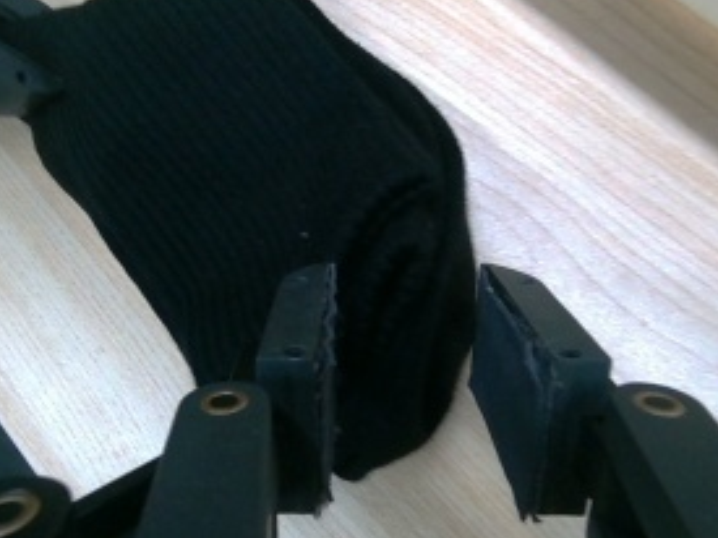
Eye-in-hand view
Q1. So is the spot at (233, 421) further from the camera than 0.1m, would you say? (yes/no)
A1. no

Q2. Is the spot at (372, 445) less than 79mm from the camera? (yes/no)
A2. no

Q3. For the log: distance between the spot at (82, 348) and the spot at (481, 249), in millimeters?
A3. Around 114mm, point to point.

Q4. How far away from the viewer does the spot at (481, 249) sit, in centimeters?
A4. I'd say 14.3cm.

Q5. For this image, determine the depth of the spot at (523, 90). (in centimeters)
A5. 14.8cm.

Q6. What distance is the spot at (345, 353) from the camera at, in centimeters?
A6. The camera is 11.0cm from the spot at (345, 353).

